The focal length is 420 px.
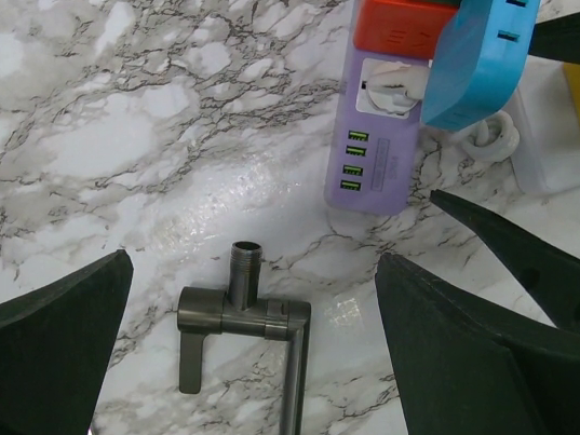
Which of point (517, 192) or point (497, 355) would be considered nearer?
point (497, 355)

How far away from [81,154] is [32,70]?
69mm

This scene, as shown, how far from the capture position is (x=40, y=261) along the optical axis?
29.3 centimetres

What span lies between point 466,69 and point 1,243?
31.2 cm

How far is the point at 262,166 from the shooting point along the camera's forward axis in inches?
11.62

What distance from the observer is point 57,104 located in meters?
0.290

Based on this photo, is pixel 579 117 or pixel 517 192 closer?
pixel 579 117

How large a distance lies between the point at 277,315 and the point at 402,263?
157mm

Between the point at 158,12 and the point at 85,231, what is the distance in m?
0.163

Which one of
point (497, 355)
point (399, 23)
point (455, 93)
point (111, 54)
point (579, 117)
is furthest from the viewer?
point (111, 54)

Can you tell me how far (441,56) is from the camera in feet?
0.651

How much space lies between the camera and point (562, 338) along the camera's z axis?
0.077 m

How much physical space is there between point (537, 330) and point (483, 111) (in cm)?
10.6

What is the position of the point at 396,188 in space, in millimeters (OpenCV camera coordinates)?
(67, -18, 268)

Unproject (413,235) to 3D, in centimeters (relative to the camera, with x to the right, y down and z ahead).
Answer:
(8.6, 1.3, 30.0)

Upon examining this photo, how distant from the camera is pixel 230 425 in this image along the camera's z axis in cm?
30.1

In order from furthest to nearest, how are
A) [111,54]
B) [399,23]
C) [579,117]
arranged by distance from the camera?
[111,54] > [579,117] > [399,23]

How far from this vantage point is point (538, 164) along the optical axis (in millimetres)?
271

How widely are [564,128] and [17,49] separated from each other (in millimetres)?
371

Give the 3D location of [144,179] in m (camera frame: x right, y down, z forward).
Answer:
(-0.103, -0.027, 0.293)

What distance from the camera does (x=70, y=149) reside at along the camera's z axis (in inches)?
11.47

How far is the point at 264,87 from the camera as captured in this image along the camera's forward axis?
0.962 ft

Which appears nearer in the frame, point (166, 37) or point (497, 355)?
point (497, 355)
